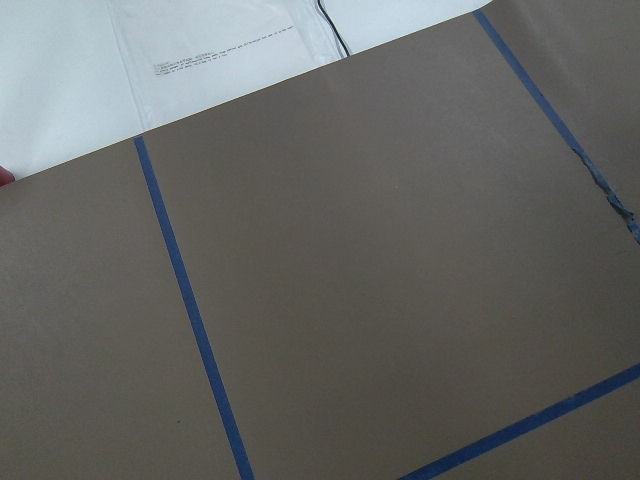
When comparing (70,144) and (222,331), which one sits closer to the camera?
(222,331)

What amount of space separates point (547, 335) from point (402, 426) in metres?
0.147

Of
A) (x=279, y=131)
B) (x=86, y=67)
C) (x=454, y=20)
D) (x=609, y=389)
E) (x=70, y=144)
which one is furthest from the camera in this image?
(x=86, y=67)

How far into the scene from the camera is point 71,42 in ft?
2.171

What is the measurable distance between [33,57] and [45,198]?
0.317 m

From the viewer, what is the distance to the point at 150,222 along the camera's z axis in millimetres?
453

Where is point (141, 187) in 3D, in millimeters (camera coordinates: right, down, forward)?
(-179, -55, 467)

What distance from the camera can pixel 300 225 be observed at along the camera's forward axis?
1.461 ft

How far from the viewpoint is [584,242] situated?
0.427 metres

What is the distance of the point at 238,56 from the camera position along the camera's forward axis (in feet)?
2.099

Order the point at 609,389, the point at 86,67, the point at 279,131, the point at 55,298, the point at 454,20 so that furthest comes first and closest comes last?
the point at 86,67 > the point at 454,20 > the point at 279,131 > the point at 55,298 > the point at 609,389

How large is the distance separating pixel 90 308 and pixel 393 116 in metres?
0.349

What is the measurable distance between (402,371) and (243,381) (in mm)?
136

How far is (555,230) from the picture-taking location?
0.432 meters

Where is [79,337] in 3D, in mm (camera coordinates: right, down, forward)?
(-216, 85, 417)

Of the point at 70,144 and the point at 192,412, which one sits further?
the point at 70,144

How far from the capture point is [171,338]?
0.413m

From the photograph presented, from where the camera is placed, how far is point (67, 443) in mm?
386

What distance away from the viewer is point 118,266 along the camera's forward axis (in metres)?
0.438

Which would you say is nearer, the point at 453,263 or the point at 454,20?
the point at 453,263

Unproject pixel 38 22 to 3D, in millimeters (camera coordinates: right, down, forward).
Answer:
(-413, -323, 677)

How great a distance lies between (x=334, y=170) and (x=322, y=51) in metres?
0.257

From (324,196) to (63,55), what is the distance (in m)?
0.471
